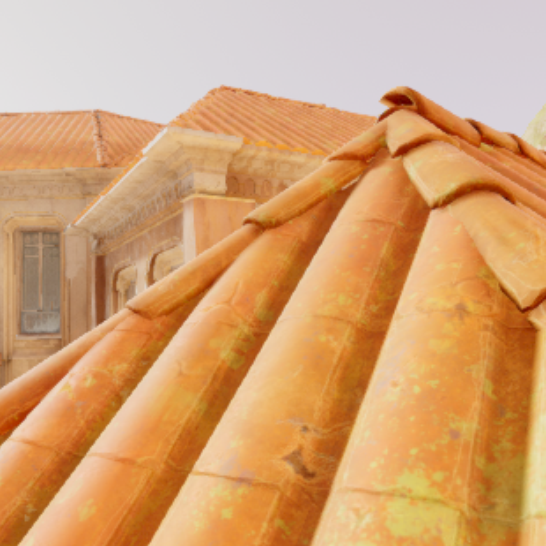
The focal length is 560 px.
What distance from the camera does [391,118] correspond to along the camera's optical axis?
1.87 m

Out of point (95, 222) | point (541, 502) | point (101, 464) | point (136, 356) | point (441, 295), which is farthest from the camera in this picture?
point (95, 222)

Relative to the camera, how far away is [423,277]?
45.0 inches

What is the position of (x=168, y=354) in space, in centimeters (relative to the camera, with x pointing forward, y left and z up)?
(122, 23, -18)

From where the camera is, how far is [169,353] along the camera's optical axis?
1227 millimetres

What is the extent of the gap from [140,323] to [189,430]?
16.9 inches

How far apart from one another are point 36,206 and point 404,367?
14.0 metres

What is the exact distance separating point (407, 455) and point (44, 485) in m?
0.71

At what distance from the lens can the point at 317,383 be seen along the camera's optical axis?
3.29 ft

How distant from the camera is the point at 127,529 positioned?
2.92ft

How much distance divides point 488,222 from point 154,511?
86cm

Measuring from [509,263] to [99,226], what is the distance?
10.1 m

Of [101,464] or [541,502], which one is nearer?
[541,502]

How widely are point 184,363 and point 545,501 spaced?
0.72 m

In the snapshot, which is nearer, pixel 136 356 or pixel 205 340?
pixel 205 340

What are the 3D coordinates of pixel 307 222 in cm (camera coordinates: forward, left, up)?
(158, -9, 13)

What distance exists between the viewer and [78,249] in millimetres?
13416

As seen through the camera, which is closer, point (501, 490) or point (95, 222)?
point (501, 490)

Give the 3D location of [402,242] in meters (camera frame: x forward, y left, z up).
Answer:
(1.38, -0.31, 0.07)

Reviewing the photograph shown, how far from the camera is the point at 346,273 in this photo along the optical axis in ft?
4.10

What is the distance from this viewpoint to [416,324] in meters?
1.02

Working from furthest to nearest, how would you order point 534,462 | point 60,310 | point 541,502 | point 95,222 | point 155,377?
point 60,310
point 95,222
point 155,377
point 534,462
point 541,502

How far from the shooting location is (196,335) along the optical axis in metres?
1.24
